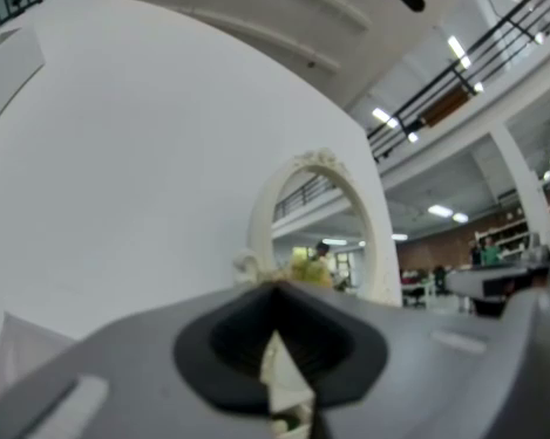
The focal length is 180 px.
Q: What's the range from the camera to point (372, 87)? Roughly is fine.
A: The camera is 322 centimeters from point (372, 87).
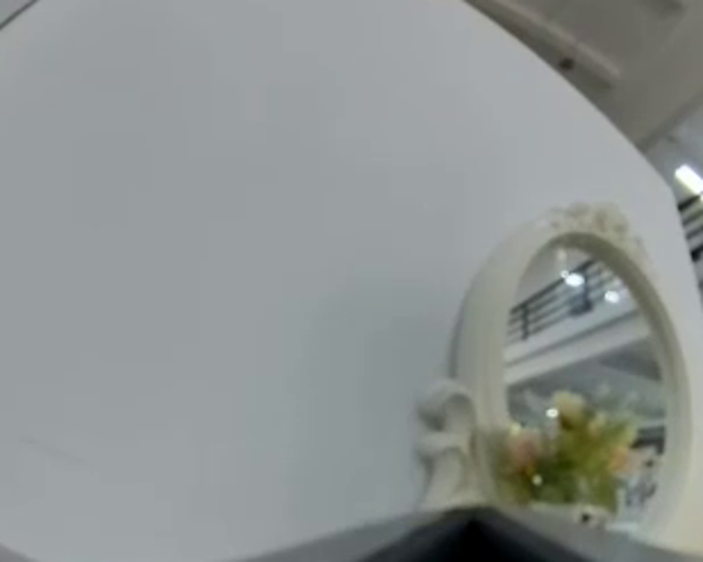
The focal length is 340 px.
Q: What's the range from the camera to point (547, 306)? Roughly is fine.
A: The camera is 49 centimeters from point (547, 306).
